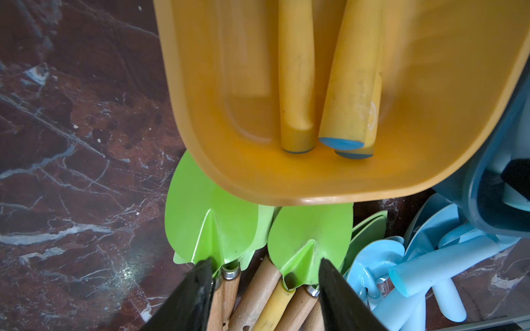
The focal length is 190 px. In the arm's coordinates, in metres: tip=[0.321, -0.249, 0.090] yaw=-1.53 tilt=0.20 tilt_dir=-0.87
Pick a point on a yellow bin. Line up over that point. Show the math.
Yellow bin: at (457, 45)
Spot straight below the gripper: (253, 208)
Offset right in the picture ≈ 0.123 m
Offset up in the picture ≈ 0.104 m
Picture right, in the arm's axes = (cos(yaw), sin(yaw)) = (cos(-1.53), sin(-1.53)) = (0.041, -0.999)
Picture up, in the arm's axes = (-sin(yaw), cos(yaw)) = (0.999, 0.041)
Move = offset right * picture right + offset up * picture up = 0.123 * (0.041, -0.999) + 0.104 * (0.999, 0.041) = (0.109, -0.119) m
Target = tip + move = (0.321, -0.249) + (0.109, -0.119) = (0.430, -0.368) m
Distance to move = sqrt(0.109^2 + (-0.119)^2) = 0.161 m
Lined up before moving (within 0.02 m)? 0.161 >= 0.02, so no
